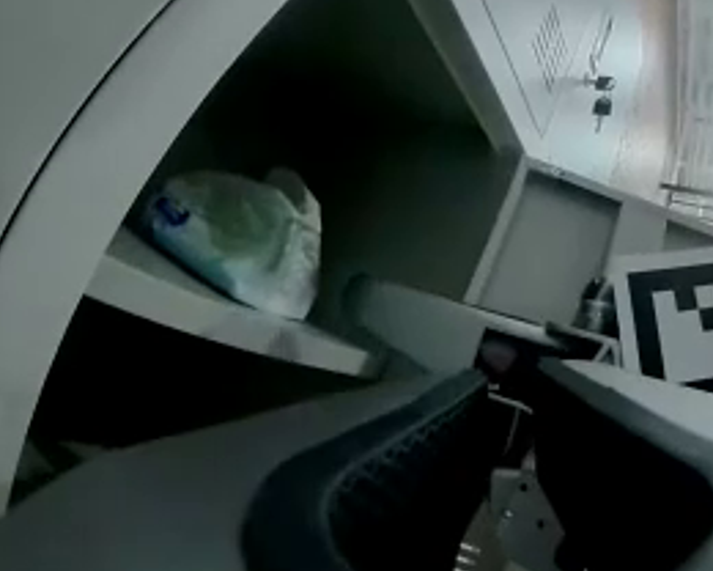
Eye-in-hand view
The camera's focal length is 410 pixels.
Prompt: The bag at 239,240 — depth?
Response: ~322mm

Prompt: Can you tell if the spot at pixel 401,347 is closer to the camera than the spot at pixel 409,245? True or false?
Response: true

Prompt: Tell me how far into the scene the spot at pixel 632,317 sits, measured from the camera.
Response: ~129mm

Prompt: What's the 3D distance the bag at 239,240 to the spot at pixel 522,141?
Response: ~246mm

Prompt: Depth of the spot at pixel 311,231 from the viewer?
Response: ~330mm

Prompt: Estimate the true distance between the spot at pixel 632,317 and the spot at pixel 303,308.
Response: ~251mm

